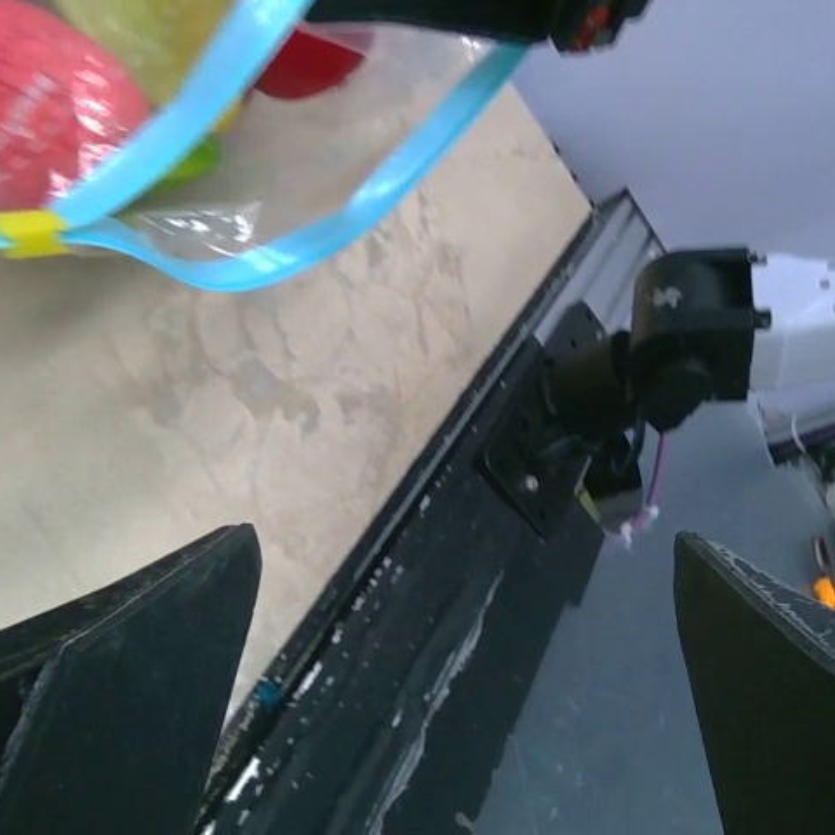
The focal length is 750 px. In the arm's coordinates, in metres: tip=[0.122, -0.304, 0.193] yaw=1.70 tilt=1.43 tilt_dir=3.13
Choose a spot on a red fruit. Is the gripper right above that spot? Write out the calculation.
Red fruit: pixel (11, 103)
Where the gripper would land: (105, 677)
Offset right in the image ≈ -0.097 m
Offset up in the image ≈ 0.123 m
Image right, in the arm's axes = (cos(yaw), sin(yaw)) = (cos(1.70), sin(1.70)) = (-0.129, 0.992)
Image up, in the arm's axes = (-sin(yaw), cos(yaw)) = (-0.992, -0.129)
Move = offset right · image right + offset up · image up = -0.097 · (-0.129, 0.992) + 0.123 · (-0.992, -0.129) = (-0.110, -0.112) m
New position = tip + move = (0.122, -0.304) + (-0.110, -0.112) = (0.012, -0.416) m
Length of the move = √((-0.110)² + (-0.112)²) = 0.157 m
Lined up (within 0.02 m)? 0.157 ≥ 0.02, so no
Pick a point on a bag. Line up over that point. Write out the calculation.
Bag: pixel (195, 134)
Where the gripper would land: (105, 677)
Offset right in the image ≈ -0.060 m (as if seen from straight overhead; perspective puts the point's pixel right of the landing spot)
Offset up in the image ≈ 0.109 m
Image right, in the arm's axes = (cos(yaw), sin(yaw)) = (cos(1.70), sin(1.70)) = (-0.129, 0.992)
Image up, in the arm's axes = (-sin(yaw), cos(yaw)) = (-0.992, -0.129)
Move = offset right · image right + offset up · image up = -0.060 · (-0.129, 0.992) + 0.109 · (-0.992, -0.129) = (-0.100, -0.074) m
New position = tip + move = (0.122, -0.304) + (-0.100, -0.074) = (0.022, -0.378) m
Length of the move = √((-0.100)² + (-0.074)²) = 0.124 m
Lined up before moving (within 0.02 m)? 0.124 ≥ 0.02, so no
